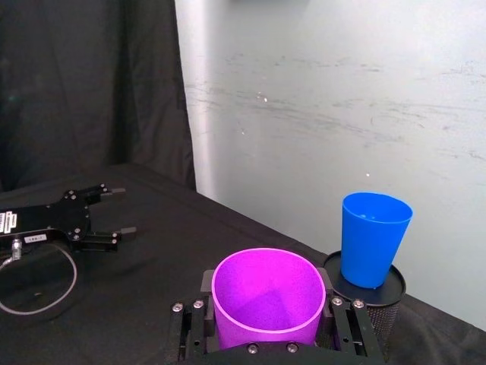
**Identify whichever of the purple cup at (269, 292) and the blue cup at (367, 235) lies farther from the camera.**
the blue cup

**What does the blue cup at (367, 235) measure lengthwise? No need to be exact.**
0.10 m

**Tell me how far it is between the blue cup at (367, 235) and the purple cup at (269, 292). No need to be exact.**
0.14 m

